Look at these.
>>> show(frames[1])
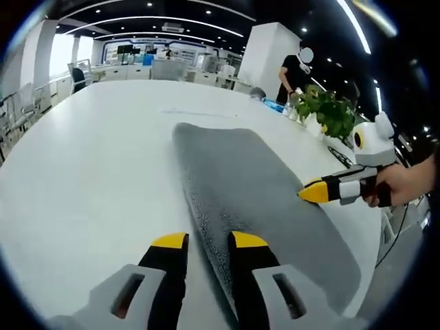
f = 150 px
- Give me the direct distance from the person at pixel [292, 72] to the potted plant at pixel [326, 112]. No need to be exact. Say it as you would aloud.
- one hundred twelve centimetres
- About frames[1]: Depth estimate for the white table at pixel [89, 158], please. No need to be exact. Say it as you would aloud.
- fifteen centimetres
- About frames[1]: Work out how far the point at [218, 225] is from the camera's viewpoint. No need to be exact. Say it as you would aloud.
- twelve centimetres
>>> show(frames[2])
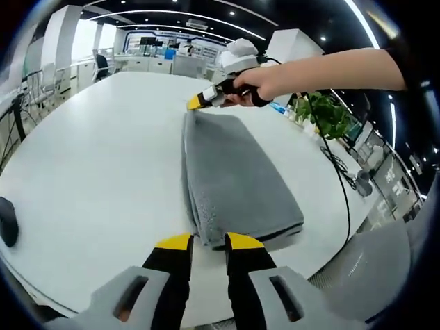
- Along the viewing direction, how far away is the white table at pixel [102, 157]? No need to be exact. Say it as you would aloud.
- eighteen centimetres
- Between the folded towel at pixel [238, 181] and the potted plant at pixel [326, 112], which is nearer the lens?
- the folded towel
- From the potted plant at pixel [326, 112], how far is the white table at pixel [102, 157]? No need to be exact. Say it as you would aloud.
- ninety-two centimetres
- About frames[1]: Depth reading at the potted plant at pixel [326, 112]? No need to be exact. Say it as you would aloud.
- fifty-two centimetres
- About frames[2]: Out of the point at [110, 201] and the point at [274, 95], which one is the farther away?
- the point at [274, 95]
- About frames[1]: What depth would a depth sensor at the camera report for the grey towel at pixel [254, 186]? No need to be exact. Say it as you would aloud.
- eighteen centimetres
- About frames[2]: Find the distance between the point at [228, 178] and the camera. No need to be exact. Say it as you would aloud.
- twenty-four centimetres
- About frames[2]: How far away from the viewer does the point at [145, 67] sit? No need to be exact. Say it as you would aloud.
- one hundred ninety-three centimetres
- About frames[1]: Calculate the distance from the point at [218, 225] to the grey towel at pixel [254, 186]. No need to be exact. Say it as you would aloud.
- seven centimetres
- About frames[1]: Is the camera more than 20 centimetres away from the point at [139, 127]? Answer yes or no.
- yes
